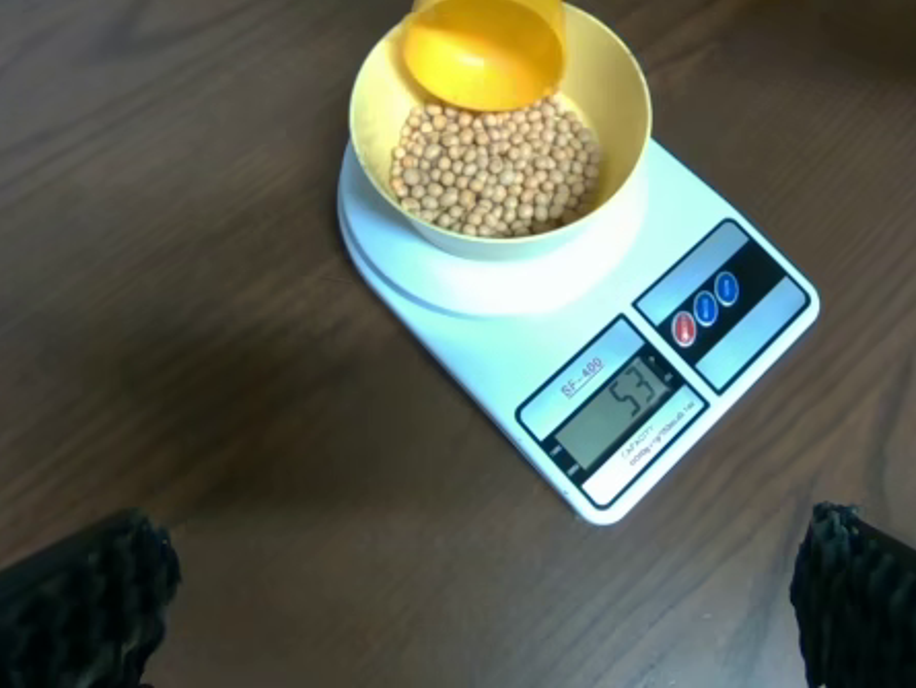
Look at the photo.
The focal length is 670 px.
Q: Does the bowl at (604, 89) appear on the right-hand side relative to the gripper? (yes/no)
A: Yes
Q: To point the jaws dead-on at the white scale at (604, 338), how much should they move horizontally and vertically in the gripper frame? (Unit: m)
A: Right by 0.051 metres / down by 0.065 metres
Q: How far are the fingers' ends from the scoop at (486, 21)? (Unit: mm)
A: 219 millimetres
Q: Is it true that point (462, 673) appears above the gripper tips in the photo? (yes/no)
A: No
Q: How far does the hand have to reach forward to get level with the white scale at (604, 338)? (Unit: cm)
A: 18.9 centimetres
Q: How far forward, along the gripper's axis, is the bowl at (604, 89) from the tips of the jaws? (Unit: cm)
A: 23.3 centimetres
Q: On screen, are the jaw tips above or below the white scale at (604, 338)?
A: Below
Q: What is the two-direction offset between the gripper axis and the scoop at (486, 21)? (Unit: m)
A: Left by 0.001 metres / up by 0.062 metres
